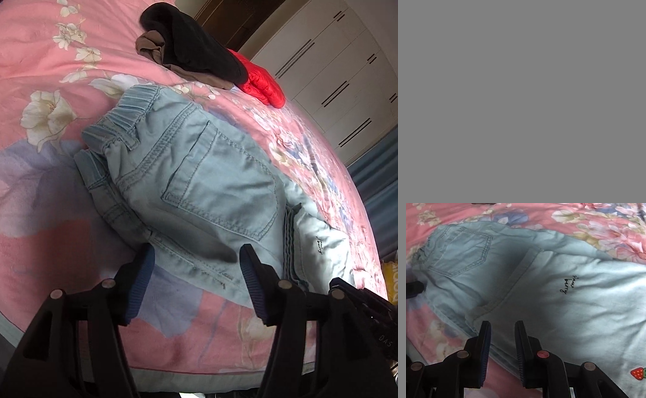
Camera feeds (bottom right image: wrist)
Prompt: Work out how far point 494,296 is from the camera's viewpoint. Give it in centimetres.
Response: 18.2

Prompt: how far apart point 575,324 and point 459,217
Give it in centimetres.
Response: 42.1

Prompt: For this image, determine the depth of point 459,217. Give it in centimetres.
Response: 37.0

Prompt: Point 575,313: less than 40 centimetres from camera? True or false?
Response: true

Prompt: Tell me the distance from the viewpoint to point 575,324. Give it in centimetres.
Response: 14.8

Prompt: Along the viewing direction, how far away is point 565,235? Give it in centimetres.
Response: 22.1

